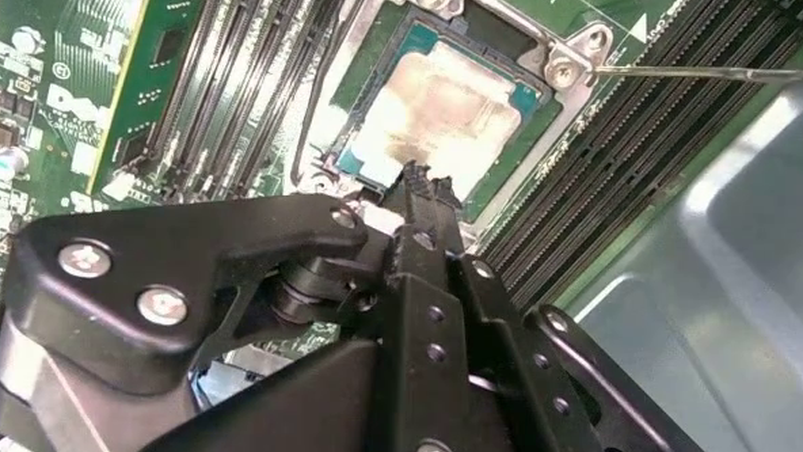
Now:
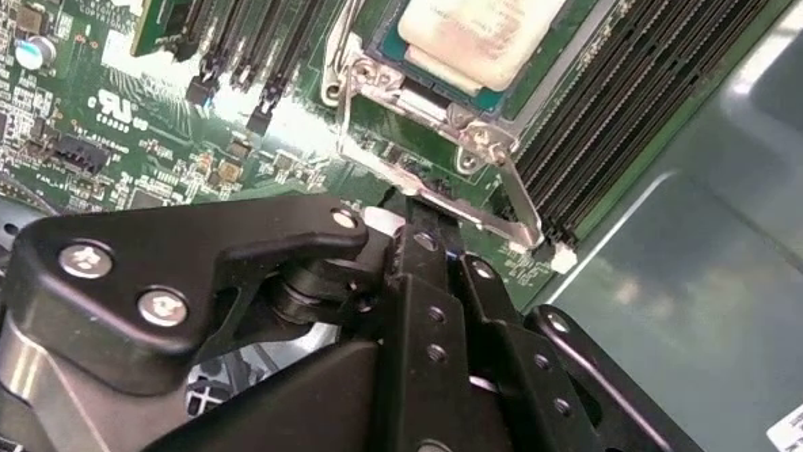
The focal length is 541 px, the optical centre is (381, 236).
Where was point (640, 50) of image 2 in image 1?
[597, 166]
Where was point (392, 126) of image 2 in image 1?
hidden
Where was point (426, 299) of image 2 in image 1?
on the gripper
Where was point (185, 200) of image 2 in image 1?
hidden
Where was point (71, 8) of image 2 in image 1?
[40, 123]
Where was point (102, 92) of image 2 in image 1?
[74, 194]
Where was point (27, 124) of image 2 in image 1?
[6, 219]
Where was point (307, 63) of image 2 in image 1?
[268, 171]
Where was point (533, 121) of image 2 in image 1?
[493, 223]
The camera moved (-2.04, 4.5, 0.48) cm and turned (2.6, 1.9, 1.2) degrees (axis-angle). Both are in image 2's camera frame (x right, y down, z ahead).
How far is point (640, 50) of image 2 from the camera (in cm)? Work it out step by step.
Same point in image 1: (597, 166)
Lens distortion: small
With the camera's turn undone = (597, 166) rotated by (-2.6, -1.9, -1.2) degrees = (574, 187)
Disparity in y = 187 - 50 = 137 px
Pixels from centre = 187 - 236 = -49 px
Depth = (focal length × move down - pixels from centre × move ahead) / disparity = (541 × 4.5 - (-49) × 0.48) / 137 = (2434.5 - (-23.52)) / 137 = 2458.02 / 137 = 17.9 cm
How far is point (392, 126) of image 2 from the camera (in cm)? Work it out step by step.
Same point in image 1: hidden, so can't triangulate
Depth ≈ 19.3 cm
